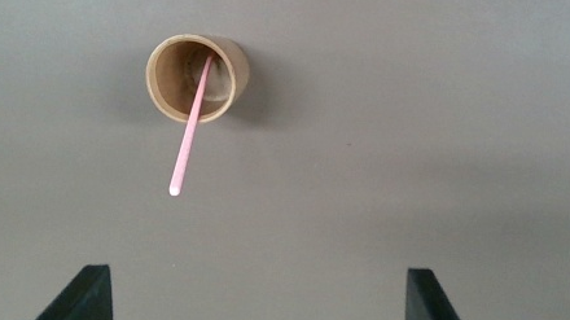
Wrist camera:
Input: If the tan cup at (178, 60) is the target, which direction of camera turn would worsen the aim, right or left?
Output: Right
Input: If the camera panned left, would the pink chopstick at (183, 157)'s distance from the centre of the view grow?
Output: No
